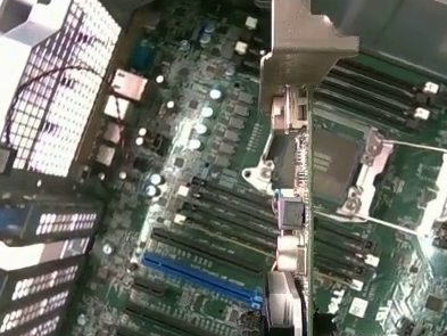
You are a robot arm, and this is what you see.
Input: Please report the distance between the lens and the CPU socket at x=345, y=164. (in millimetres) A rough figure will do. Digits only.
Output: 340
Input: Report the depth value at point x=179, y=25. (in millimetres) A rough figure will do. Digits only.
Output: 368
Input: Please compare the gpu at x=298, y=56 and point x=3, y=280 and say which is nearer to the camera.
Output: gpu at x=298, y=56
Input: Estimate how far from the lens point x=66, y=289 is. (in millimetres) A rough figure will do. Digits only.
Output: 342
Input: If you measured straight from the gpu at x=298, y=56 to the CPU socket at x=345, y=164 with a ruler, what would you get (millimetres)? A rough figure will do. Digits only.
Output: 231
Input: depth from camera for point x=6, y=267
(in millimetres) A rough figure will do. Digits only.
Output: 254
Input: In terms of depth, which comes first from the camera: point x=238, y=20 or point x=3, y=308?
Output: point x=3, y=308
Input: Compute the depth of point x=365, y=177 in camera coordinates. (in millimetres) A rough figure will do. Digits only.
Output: 331
